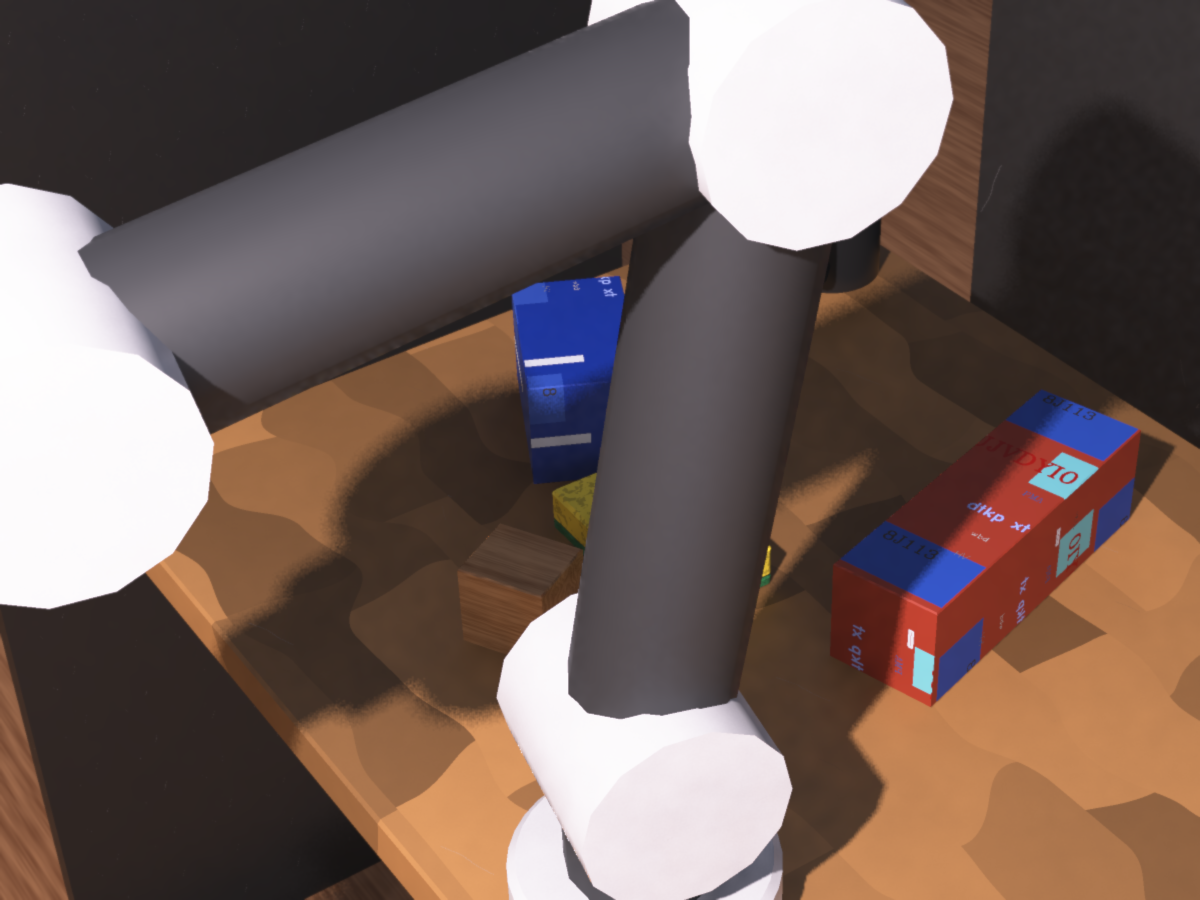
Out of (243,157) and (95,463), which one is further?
(243,157)

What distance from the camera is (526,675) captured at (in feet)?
3.250

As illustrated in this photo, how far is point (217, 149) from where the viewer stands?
158.9 cm

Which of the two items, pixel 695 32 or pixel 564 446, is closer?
pixel 695 32

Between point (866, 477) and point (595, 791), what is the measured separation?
436mm

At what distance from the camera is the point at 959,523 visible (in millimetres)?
1176

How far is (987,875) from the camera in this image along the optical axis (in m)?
1.062

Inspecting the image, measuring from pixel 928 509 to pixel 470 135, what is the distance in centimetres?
50.8

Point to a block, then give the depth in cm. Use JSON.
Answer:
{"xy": [514, 585], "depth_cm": 116.9}

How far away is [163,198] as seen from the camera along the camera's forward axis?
5.196 ft

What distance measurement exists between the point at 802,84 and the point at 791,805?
1.488ft

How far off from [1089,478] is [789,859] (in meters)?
0.283

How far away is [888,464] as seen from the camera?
1326 millimetres

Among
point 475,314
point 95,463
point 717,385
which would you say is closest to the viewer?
point 95,463

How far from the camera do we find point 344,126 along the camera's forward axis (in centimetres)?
164.2

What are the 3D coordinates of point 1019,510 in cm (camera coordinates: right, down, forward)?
(22.2, 3.2, 118.3)

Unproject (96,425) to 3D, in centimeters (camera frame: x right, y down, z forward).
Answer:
(-15.4, -0.7, 68.4)

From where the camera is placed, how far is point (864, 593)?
114.8 cm
